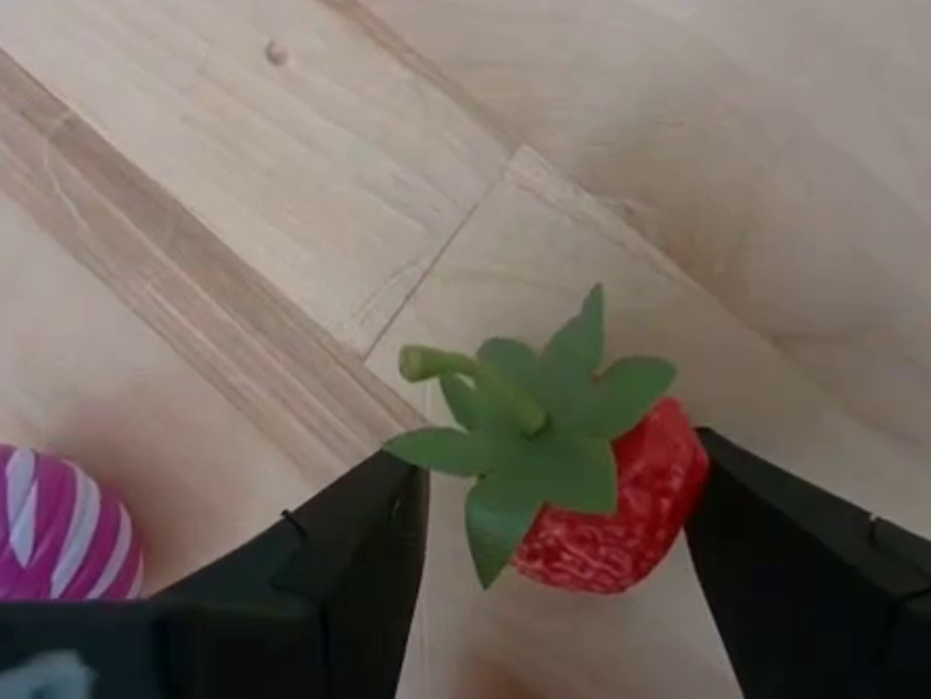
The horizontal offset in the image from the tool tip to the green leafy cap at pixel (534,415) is 5 millimeters to the left.
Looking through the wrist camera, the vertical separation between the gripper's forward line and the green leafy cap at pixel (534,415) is 18 millimeters up.
